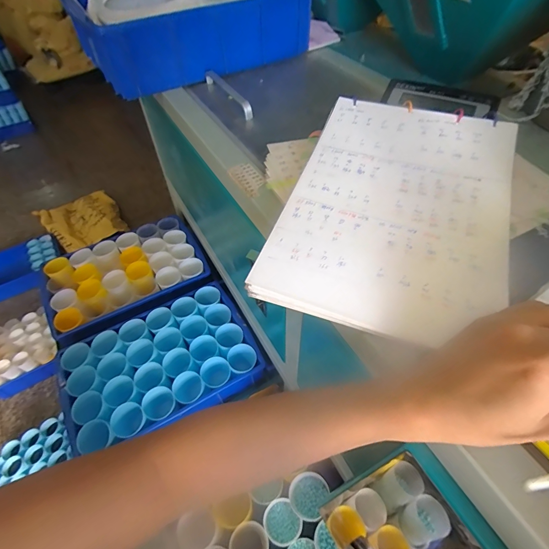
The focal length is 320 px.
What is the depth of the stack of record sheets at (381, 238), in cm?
33.3
